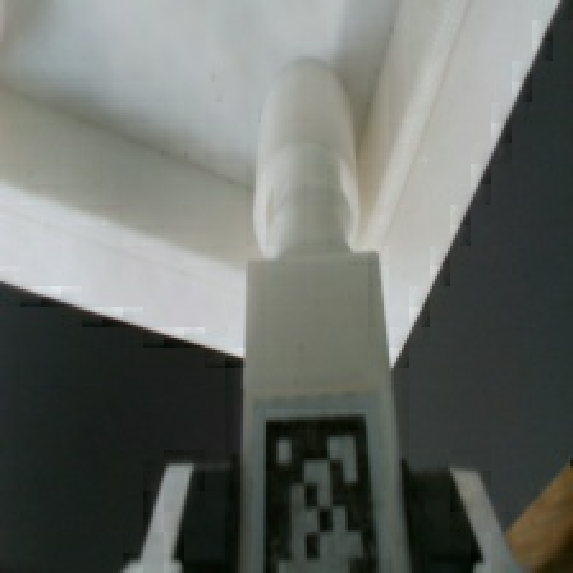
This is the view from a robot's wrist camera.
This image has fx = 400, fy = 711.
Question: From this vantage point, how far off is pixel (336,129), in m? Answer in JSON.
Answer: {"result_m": 0.121}

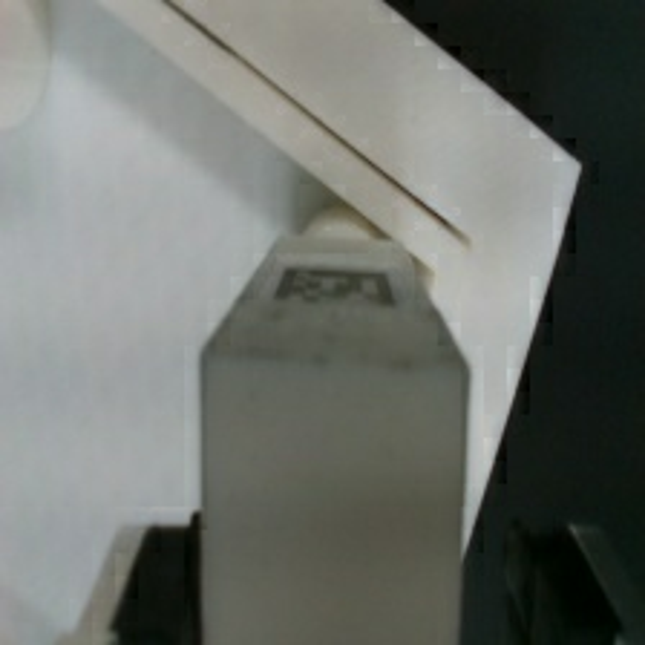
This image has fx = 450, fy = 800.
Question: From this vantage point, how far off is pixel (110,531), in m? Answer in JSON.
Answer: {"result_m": 0.158}

